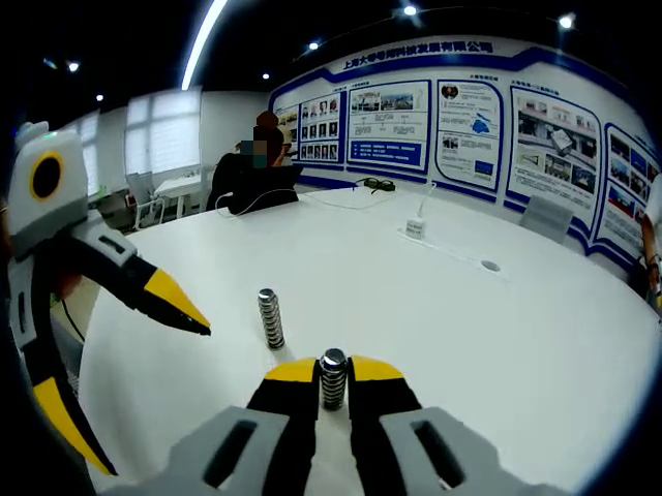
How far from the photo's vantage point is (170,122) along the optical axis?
2.684 metres

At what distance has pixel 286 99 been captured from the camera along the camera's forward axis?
3.333 metres

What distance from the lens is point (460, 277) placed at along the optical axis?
293 mm

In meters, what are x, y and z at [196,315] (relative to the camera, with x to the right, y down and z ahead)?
(-0.079, 0.034, 0.103)

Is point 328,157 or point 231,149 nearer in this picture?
point 328,157

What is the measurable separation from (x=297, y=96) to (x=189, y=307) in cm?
415.6

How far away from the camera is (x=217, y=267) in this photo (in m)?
0.297

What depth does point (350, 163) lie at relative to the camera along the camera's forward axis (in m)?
2.766

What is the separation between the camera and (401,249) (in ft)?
1.232

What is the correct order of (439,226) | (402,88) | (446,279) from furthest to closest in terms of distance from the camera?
(402,88)
(439,226)
(446,279)

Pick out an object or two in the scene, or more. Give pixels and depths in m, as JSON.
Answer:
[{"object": "spring", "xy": [333, 383], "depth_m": 0.109}]

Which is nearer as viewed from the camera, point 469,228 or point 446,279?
point 446,279

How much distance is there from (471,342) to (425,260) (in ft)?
0.591

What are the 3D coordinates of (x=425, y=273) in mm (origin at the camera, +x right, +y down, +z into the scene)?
(135, 26, 302)

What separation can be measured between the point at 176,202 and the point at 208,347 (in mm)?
2432

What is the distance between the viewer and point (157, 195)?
4.492ft

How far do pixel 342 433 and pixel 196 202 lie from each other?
4080 millimetres

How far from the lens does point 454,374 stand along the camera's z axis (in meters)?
0.146
